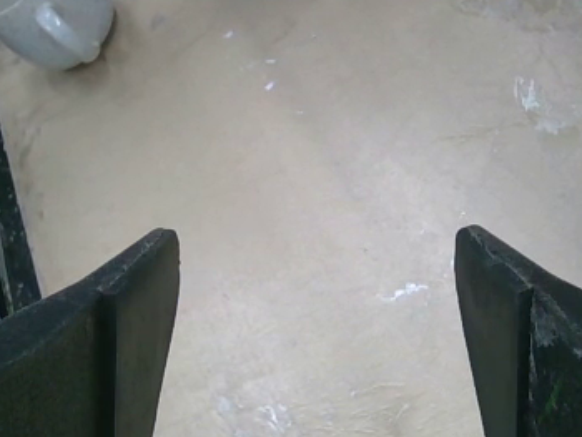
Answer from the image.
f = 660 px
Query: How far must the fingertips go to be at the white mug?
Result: 0.444 m
